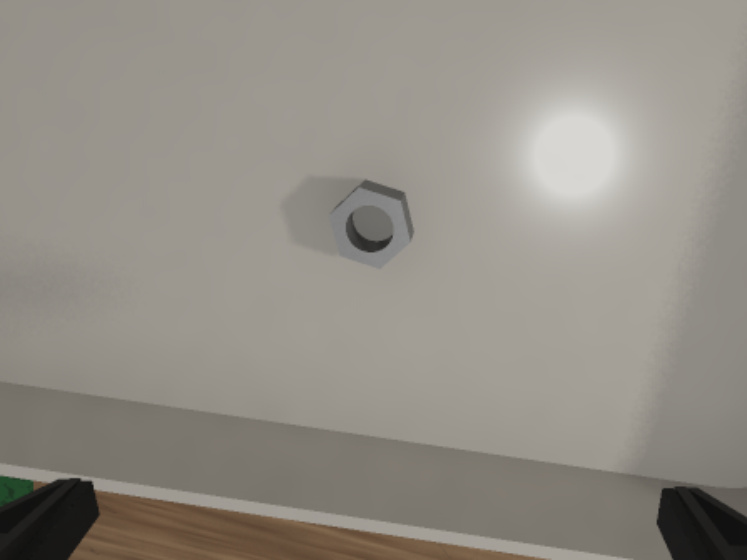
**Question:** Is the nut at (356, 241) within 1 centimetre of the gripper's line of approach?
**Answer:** no

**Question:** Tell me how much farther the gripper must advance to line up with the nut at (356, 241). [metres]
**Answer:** 0.085

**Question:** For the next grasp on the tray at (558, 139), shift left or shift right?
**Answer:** right

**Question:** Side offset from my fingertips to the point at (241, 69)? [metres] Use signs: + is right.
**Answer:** -0.041

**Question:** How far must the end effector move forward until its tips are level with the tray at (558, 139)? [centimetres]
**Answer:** 8.8

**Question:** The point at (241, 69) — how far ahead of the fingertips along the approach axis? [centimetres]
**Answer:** 9.3

